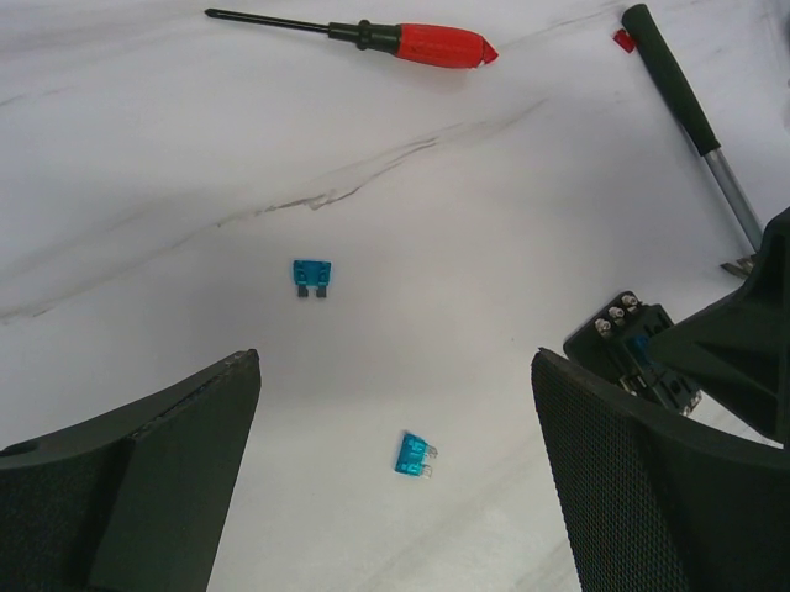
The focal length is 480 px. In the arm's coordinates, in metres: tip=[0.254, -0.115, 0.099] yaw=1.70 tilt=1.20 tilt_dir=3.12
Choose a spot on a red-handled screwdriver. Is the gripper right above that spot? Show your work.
Red-handled screwdriver: at (426, 43)
Going straight down, the gripper lands at: (312, 387)
Offset right in the image ≈ 0.056 m
Offset up in the image ≈ 0.207 m
Image right, in the arm's axes = (cos(yaw), sin(yaw)) = (cos(1.70), sin(1.70)) = (-0.129, 0.992)
Image up, in the arm's axes = (-sin(yaw), cos(yaw)) = (-0.992, -0.129)
Move = offset right × image right + offset up × image up = 0.056 × (-0.129, 0.992) + 0.207 × (-0.992, -0.129) = (-0.213, 0.029) m
Target = tip + move = (0.254, -0.115) + (-0.213, 0.029) = (0.041, -0.086) m
Distance to move = √((-0.213)² + 0.029²) = 0.215 m
Lined up (within 0.02 m)? 0.215 ≥ 0.02, so no
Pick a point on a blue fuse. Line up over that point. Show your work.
Blue fuse: at (410, 463)
Going straight down, the gripper lands at: (312, 387)
Offset right in the image ≈ 0.050 m
Offset up in the image ≈ -0.036 m
Image right, in the arm's axes = (cos(yaw), sin(yaw)) = (cos(1.70), sin(1.70)) = (-0.129, 0.992)
Image up, in the arm's axes = (-sin(yaw), cos(yaw)) = (-0.992, -0.129)
Move = offset right × image right + offset up × image up = 0.050 × (-0.129, 0.992) + (-0.036) × (-0.992, -0.129) = (0.029, 0.054) m
Target = tip + move = (0.254, -0.115) + (0.029, 0.054) = (0.283, -0.061) m
Distance to move = √(0.029² + 0.054²) = 0.061 m
Lined up to begin with (within 0.02 m)? 0.061 ≥ 0.02, so no
